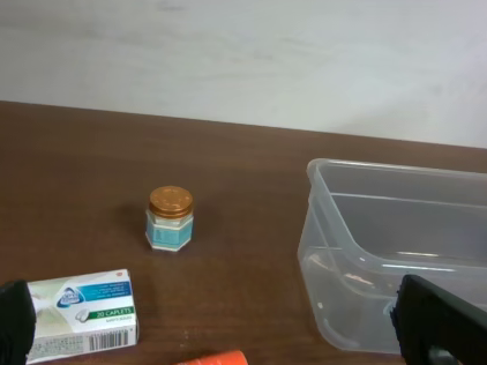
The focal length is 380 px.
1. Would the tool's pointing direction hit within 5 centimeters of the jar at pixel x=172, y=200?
Nope.
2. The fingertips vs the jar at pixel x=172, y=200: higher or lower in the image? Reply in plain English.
In the image, the fingertips appear lower than the jar at pixel x=172, y=200.
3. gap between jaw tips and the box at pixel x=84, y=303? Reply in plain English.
approx 20 centimeters
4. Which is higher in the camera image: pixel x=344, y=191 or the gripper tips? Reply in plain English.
Pixel x=344, y=191 is higher in the camera image.
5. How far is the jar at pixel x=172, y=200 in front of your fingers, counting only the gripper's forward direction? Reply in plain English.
The jar at pixel x=172, y=200: 22 centimeters.
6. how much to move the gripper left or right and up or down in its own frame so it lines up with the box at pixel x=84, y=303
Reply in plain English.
To line the gripper up with the box at pixel x=84, y=303 in its own frame, it should move 9 centimeters to the left and 13 centimeters down.
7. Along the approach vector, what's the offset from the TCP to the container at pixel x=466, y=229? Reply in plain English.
About 23 centimeters.
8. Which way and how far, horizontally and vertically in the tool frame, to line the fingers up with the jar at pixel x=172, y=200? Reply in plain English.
In the gripper's frame, pointing the fingers straight at the jar at pixel x=172, y=200 calls for a shift of 4 centimeters to the left and 11 centimeters down.
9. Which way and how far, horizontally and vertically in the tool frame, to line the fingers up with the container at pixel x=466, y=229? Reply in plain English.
You'd move 25 centimeters to the right and 15 centimeters down.
